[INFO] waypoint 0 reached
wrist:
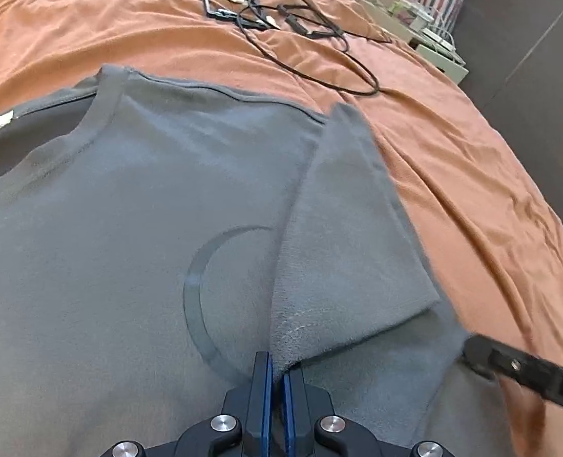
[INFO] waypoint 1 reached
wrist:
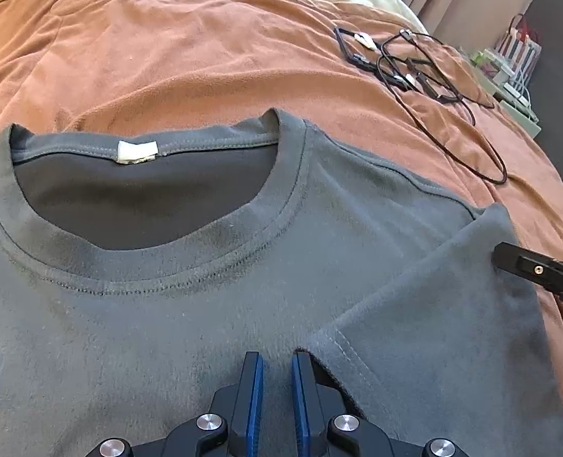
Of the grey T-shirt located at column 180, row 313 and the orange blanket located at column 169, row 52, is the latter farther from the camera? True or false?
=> True
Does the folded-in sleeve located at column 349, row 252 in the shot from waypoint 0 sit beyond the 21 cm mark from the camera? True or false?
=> False
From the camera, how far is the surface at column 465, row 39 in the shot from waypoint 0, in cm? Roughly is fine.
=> Around 108 cm
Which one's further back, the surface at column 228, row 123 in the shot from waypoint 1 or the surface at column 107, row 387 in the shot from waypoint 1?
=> The surface at column 228, row 123 in the shot from waypoint 1
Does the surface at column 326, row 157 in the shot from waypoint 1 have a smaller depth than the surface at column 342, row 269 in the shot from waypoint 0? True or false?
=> False
